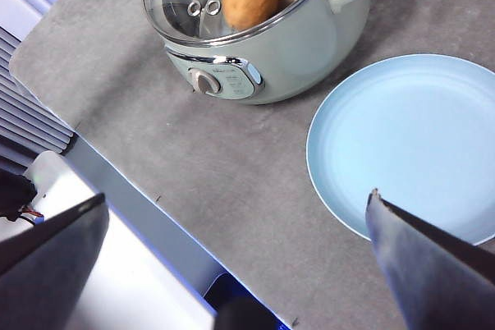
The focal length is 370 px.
Input: Is the plate at column 405, row 128 within a radius of 0.57 meters around the gripper fingertips? Format: JSON
Output: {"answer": true}
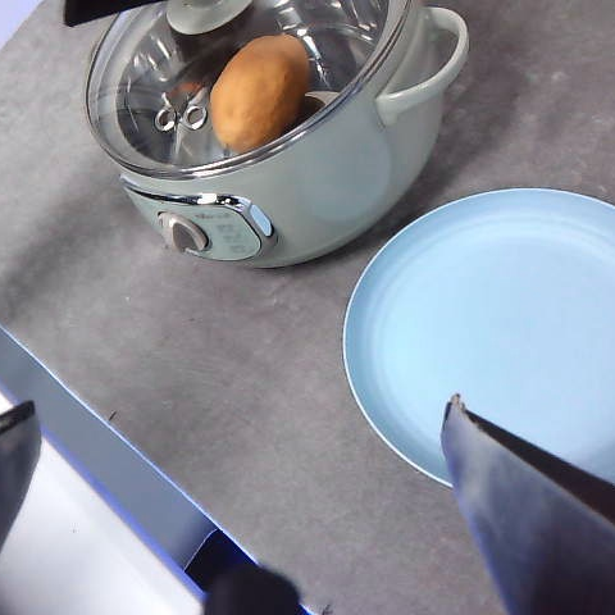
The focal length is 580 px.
Input: Is the plate at column 505, row 300 within a radius of 0.2 meters around the gripper fingertips? Format: JSON
Output: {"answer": false}
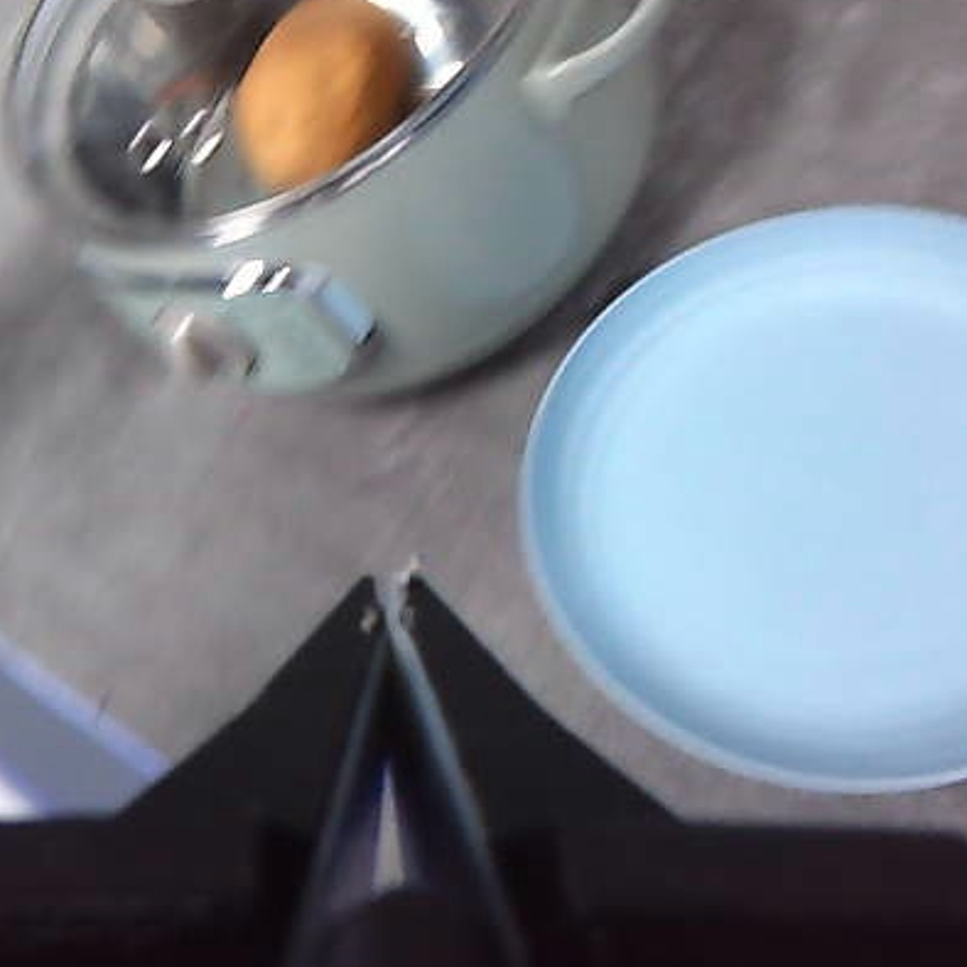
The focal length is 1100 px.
Input: Is the plate at column 843, row 457 within a radius of 0.1 meters around the gripper fingertips? Format: JSON
Output: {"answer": false}
